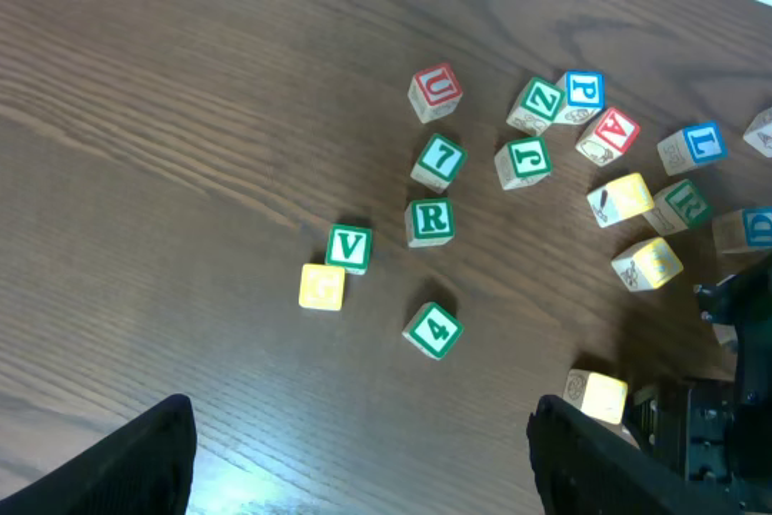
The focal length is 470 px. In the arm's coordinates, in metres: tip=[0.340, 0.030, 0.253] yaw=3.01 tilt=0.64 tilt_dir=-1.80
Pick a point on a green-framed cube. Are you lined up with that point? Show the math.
Green-framed cube: at (348, 255)
Spot straight below the gripper: (330, 364)
Gap right in the image ≈ 0.010 m
Gap up in the image ≈ 0.077 m
Image right, in the arm's axes = (cos(yaw), sin(yaw)) = (cos(3.01), sin(3.01)) = (-0.991, 0.131)
Image up, in the arm's axes = (-sin(yaw), cos(yaw)) = (-0.131, -0.991)
Move = gap right × image right + gap up × image up = 0.010 × (-0.991, 0.131) + 0.077 × (-0.131, -0.991) = (-0.020, -0.075) m
New position = tip + move = (0.340, 0.030) + (-0.020, -0.075) = (0.320, -0.045) m
Distance to move = √((-0.020)² + (-0.075)²) = 0.078 m
Lined up (within 0.02 m)? 0.078 ≥ 0.02, so no
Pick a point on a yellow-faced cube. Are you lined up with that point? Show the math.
Yellow-faced cube: at (322, 276)
Spot straight below the gripper: (330, 364)
Gap right in the image ≈ -0.008 m
Gap up in the image ≈ 0.061 m
Image right, in the arm's axes = (cos(yaw), sin(yaw)) = (cos(3.01), sin(3.01)) = (-0.991, 0.131)
Image up, in the arm's axes = (-sin(yaw), cos(yaw)) = (-0.131, -0.991)
Move = gap right × image right + gap up × image up = -0.008 × (-0.991, 0.131) + 0.061 × (-0.131, -0.991) = (0.000, -0.061) m
New position = tip + move = (0.340, 0.030) + (0.000, -0.061) = (0.340, -0.031) m
Distance to move = √(0.000² + (-0.061)²) = 0.061 m
Lined up (within 0.02 m)? 0.061 ≥ 0.02, so no
